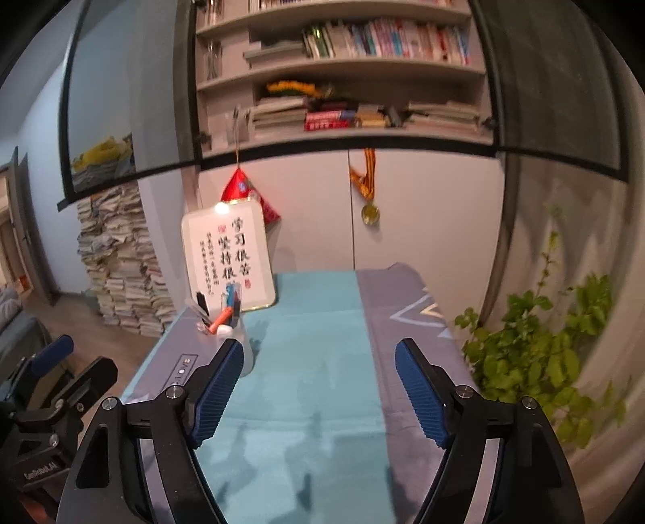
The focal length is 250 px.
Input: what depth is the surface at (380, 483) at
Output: The z-distance from the camera to the surface at (380, 483) is 198 mm.
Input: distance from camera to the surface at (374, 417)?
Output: From the look of it, the surface at (374, 417) is 282 mm from the camera.
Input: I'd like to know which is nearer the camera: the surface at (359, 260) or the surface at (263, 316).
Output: Checking the surface at (359, 260) against the surface at (263, 316), the one with less depth is the surface at (263, 316).
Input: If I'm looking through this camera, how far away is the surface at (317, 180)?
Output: The surface at (317, 180) lies at roughly 721 mm from the camera.
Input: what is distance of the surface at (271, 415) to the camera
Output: The camera depth at the surface at (271, 415) is 298 mm.
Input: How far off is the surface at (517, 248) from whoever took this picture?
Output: The camera depth at the surface at (517, 248) is 698 mm.
